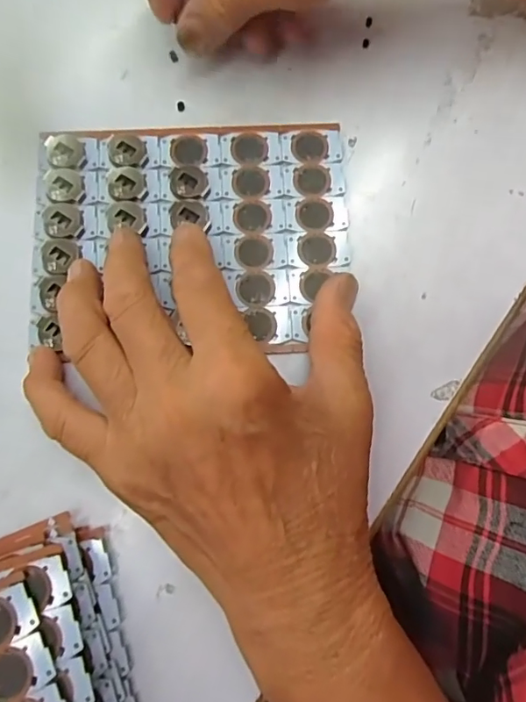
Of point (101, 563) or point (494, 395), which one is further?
point (494, 395)

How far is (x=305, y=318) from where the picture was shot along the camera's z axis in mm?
234

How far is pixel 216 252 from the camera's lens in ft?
0.787

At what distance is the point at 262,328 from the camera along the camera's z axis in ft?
0.763

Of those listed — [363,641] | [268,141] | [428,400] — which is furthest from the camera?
[268,141]

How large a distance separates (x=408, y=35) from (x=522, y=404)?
0.664ft

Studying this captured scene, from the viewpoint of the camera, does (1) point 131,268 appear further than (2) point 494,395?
No

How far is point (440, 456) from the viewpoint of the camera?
0.267 m

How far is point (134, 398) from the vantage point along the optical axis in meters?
0.183

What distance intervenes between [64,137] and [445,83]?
197mm

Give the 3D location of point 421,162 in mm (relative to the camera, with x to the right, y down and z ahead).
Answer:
(80, -95, 254)

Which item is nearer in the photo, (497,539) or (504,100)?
(497,539)

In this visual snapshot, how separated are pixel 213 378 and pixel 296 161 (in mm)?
135

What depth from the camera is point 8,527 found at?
0.686 feet

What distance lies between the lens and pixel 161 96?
0.258 metres

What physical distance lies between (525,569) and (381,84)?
243 mm

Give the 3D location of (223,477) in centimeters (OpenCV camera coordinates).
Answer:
(-1.4, 4.3, 17.2)

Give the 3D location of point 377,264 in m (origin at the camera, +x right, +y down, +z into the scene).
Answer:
(0.055, -0.041, 0.241)

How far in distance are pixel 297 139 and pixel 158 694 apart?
25.5 centimetres

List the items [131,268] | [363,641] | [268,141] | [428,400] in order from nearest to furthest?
[363,641] → [131,268] → [428,400] → [268,141]

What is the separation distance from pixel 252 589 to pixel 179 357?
0.280 ft

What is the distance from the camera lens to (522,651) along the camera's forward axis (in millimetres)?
191

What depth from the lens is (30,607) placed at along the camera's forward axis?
0.600 feet
